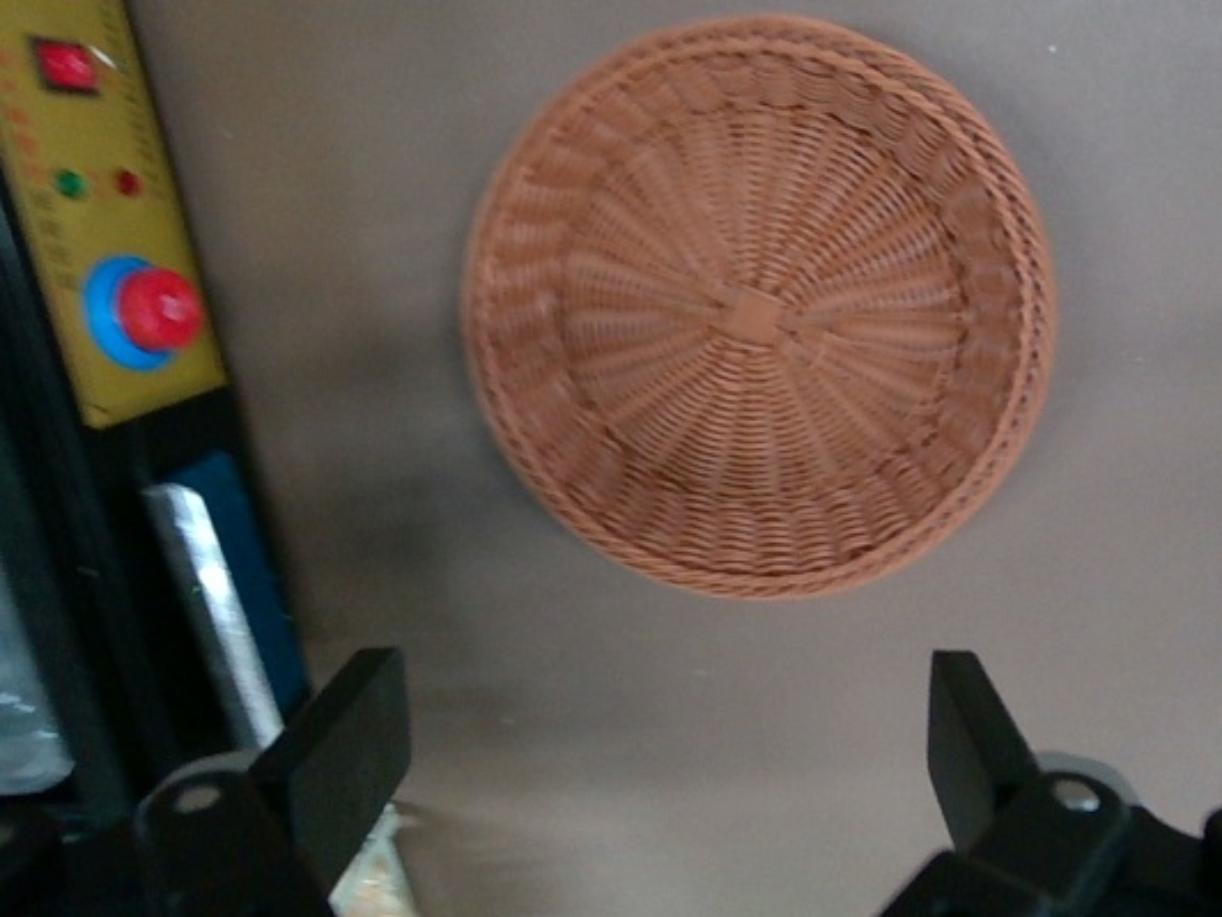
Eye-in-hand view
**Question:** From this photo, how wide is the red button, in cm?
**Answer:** approx. 4.3 centimetres

